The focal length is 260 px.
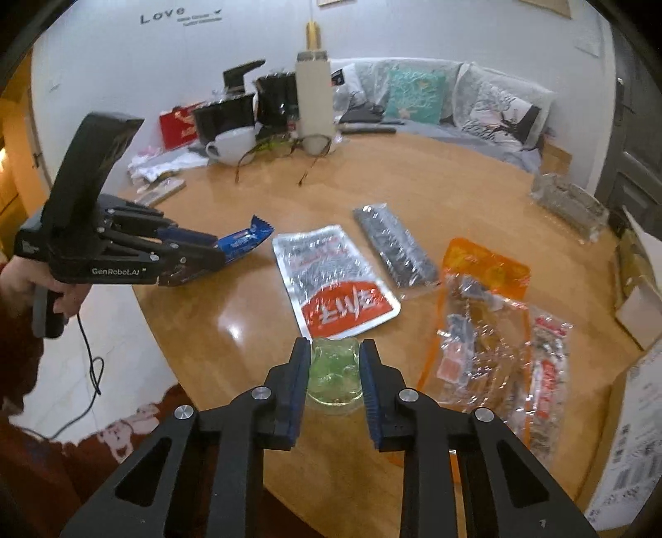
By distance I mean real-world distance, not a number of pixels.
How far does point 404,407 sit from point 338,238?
0.602 ft

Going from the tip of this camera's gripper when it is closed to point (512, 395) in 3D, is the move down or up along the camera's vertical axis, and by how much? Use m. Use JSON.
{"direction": "down", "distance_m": 0.028}

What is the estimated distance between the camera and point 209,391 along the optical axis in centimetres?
13.6

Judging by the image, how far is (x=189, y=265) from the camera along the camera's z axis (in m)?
0.179

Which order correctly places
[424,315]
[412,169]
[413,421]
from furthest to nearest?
[412,169]
[424,315]
[413,421]

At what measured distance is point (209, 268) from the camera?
0.196m

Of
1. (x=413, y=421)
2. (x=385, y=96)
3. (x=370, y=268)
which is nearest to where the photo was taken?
(x=413, y=421)

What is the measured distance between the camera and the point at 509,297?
0.527 feet

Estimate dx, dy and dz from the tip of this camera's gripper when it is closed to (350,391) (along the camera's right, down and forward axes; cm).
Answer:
(0.8, 1.3, -2.1)

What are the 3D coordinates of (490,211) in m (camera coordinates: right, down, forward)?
(0.211, -0.094, 0.279)

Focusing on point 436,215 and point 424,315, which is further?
point 436,215

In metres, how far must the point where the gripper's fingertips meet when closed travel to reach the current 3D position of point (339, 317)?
0.042

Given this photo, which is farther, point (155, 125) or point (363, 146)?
point (155, 125)

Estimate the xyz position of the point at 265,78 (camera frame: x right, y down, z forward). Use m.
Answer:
(-0.161, -0.509, 0.469)

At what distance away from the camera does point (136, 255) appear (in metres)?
0.127

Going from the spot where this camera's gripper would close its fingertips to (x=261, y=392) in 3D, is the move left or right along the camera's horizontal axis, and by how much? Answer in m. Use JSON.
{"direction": "left", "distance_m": 0.024}

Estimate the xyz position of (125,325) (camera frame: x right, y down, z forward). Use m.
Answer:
(-0.953, 0.199, 0.890)

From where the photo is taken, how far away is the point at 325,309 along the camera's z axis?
0.174m

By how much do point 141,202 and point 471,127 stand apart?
1567 mm

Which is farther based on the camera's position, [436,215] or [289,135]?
[289,135]

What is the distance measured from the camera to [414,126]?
3.733 ft

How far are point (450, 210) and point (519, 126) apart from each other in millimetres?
1314

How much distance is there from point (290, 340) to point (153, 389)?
86.8 cm

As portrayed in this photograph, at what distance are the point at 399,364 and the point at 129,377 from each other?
3.440ft

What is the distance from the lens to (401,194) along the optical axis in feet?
1.005

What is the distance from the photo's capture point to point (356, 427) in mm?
121

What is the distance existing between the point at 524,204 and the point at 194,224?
0.481 metres
